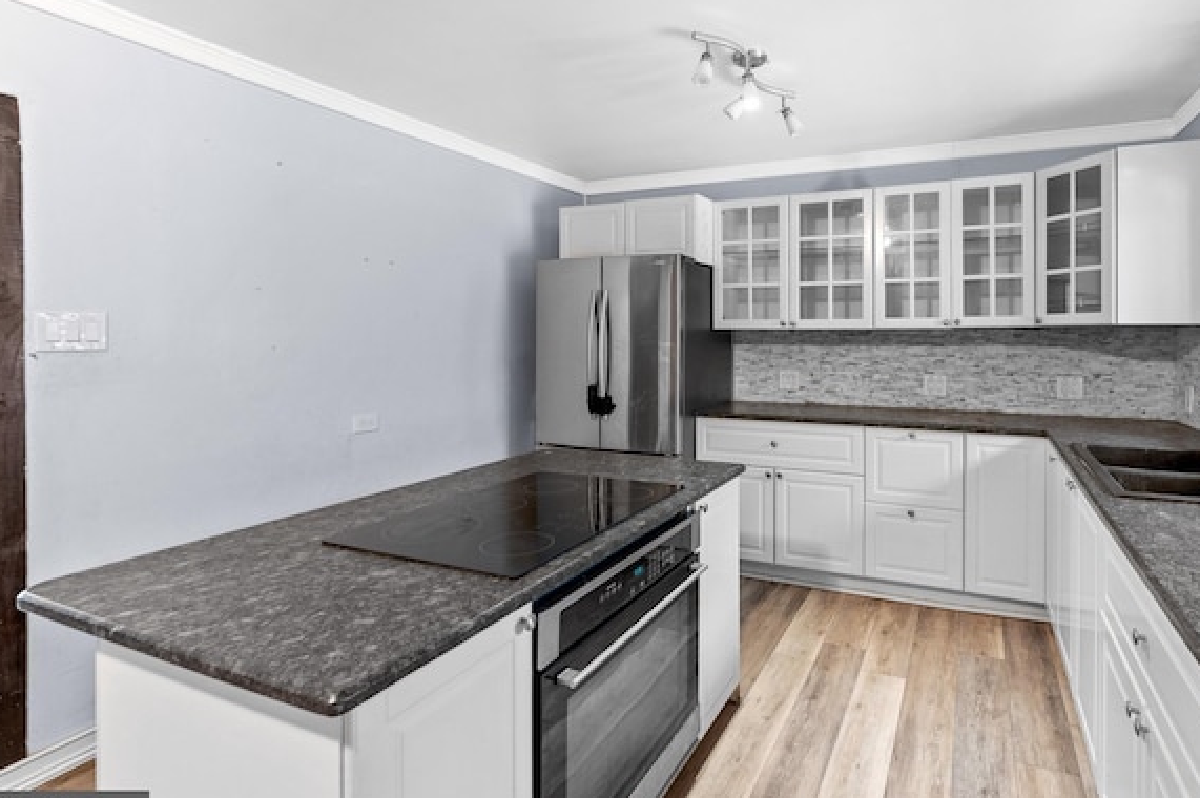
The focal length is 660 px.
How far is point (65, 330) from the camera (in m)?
2.030
